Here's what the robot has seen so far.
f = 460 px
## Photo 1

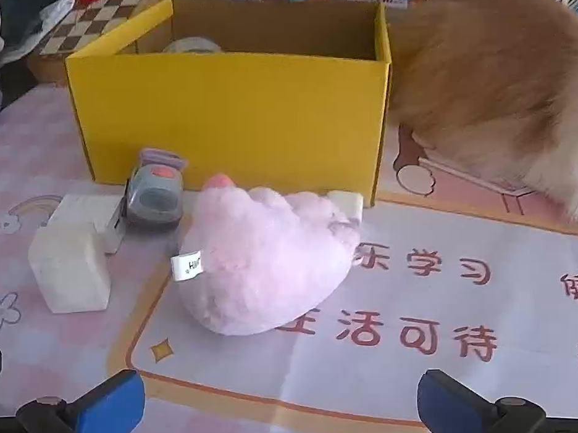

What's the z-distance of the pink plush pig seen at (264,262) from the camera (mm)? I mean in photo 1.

217 millimetres.

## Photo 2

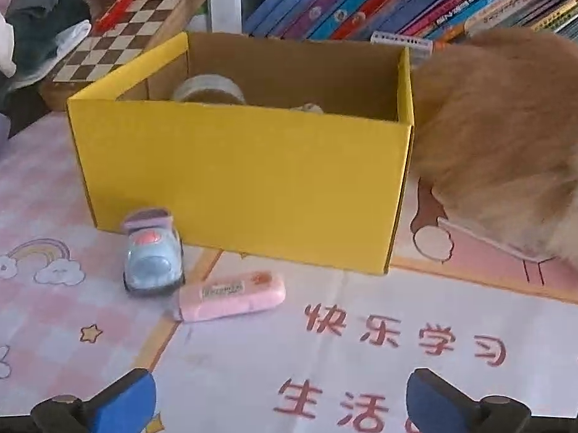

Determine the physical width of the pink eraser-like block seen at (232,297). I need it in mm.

26 millimetres.

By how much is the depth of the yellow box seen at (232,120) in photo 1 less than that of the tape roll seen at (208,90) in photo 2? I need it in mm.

78 millimetres.

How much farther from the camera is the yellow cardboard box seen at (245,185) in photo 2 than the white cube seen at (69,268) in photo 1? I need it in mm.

54 millimetres.

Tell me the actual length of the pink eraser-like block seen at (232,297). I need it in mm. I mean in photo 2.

69 millimetres.

